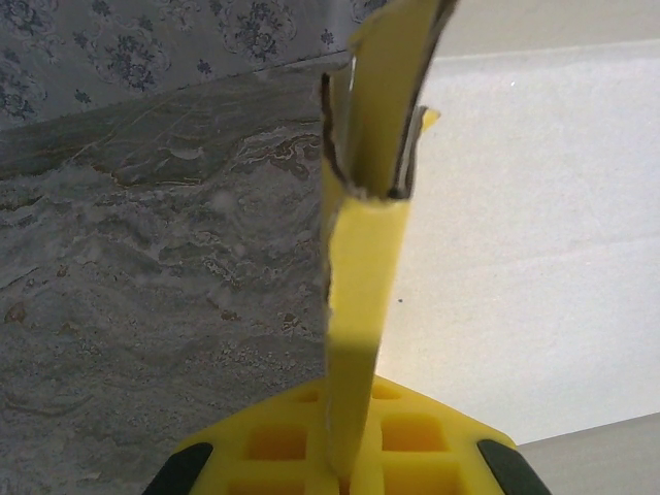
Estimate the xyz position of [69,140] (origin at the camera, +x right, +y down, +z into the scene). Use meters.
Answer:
(-0.235, -0.095, 0.355)

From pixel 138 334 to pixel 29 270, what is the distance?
10.8 cm

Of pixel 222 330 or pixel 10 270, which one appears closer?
pixel 222 330

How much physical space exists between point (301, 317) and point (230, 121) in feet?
0.652

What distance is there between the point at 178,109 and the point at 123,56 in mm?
65

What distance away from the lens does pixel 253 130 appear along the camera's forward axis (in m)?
0.322

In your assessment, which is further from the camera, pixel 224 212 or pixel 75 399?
pixel 224 212

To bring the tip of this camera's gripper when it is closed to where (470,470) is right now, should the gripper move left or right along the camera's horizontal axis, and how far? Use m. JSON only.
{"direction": "right", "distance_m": 0.017}

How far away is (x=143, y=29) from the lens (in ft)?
1.107

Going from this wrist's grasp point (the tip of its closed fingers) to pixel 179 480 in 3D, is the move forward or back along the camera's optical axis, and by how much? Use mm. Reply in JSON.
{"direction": "back", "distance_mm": 38}

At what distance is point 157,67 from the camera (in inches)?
14.28

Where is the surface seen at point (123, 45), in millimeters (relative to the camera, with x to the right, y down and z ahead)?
(-182, -174, 344)

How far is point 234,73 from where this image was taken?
380 mm

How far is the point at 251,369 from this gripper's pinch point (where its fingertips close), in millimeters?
118

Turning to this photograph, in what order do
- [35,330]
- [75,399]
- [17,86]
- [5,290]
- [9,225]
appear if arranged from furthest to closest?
[17,86] → [9,225] → [5,290] → [35,330] → [75,399]

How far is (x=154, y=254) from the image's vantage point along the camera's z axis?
0.842ft

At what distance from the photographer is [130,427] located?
19.1 cm

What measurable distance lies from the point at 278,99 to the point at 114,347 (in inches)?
9.09

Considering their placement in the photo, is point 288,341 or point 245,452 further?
point 288,341

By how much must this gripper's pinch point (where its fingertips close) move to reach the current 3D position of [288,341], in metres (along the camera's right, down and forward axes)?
(-0.025, 0.013, 0.113)

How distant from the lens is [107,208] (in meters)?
0.291

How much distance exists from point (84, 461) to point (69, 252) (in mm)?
143

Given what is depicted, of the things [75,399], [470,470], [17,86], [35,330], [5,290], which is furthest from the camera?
[17,86]

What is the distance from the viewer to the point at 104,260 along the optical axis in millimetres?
260

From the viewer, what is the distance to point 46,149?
1.155 ft

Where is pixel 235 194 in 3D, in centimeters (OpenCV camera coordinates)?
(-6.9, -3.7, 27.9)
